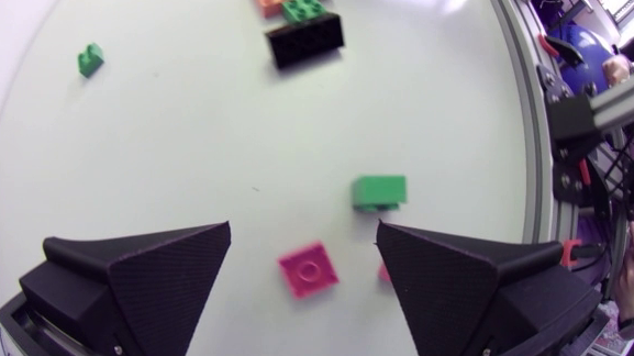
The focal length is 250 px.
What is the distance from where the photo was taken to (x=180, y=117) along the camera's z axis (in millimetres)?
185

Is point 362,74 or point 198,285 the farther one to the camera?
point 362,74

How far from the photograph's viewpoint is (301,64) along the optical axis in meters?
0.200

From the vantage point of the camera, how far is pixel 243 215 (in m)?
0.177

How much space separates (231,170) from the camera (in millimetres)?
181

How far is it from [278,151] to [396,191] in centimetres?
9.1

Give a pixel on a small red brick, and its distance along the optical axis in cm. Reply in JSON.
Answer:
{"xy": [309, 271], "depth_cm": 15.5}

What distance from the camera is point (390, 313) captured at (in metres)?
0.173

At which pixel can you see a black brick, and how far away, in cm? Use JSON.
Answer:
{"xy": [306, 40], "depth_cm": 17.9}

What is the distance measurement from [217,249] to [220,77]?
15.7 centimetres

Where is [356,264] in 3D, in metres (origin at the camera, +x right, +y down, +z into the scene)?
(0.030, 0.064, 0.178)

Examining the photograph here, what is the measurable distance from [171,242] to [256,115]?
0.467 ft

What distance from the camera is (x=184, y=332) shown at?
0.066 metres

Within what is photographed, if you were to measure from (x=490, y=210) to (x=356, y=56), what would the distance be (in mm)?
190

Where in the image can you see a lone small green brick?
(91, 59)

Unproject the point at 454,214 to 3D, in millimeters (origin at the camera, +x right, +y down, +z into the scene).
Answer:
(117, 33, 189)

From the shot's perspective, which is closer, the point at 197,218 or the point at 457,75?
the point at 197,218

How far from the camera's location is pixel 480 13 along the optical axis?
0.776ft

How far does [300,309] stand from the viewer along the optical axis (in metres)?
0.169

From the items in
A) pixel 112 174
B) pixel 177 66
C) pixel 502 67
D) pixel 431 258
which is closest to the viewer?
pixel 431 258
